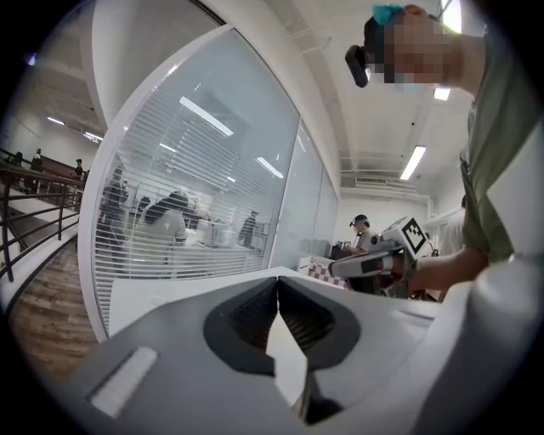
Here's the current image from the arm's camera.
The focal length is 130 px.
**Pixel column 263, row 206 and pixel column 222, row 145: which of them is farther from the lens?**
Pixel column 263, row 206, I'd say.

**how far is it pixel column 199, row 285 to pixel column 366, row 112
Report lengths in cm.**
That's roughly 317.2 cm.

**Estimate the distance that separates pixel column 222, row 145 and pixel column 263, row 206. Report lengths in cm.**
About 47.9 cm apart.

**Check whether the distance from the camera to pixel column 199, row 285 exceeds 100 cm. True or false?**
false

**Determine whether pixel column 366, row 112 is located at a distance greater than 300 cm from the camera. True or false?**
false

**Say the depth of pixel column 331, row 203. Report lengths in cm.**
279.2 cm from the camera.

**I need to know which of pixel column 354, row 133 and pixel column 210, row 247 is farther from the camera.**
That would be pixel column 354, row 133.

